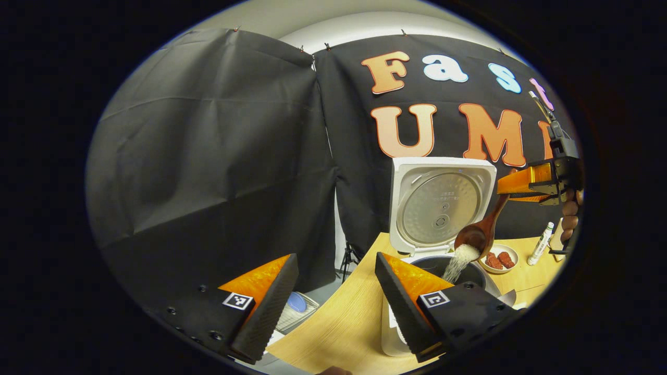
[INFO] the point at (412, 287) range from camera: 8 cm
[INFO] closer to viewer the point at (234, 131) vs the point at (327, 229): The point at (234, 131)
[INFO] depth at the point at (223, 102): 41 cm
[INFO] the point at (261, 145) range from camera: 56 cm
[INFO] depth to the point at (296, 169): 73 cm
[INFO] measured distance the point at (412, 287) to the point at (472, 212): 31 cm
